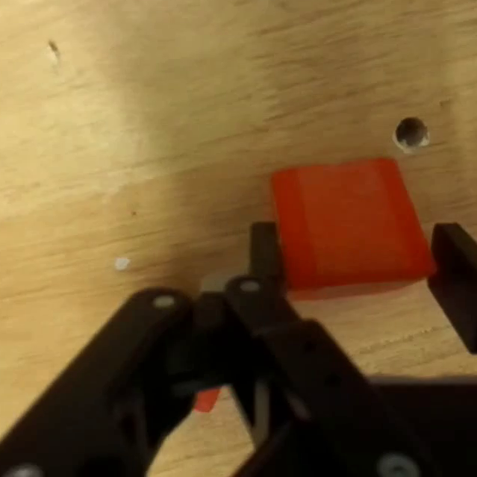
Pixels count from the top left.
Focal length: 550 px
| width (the red block) | 4cm |
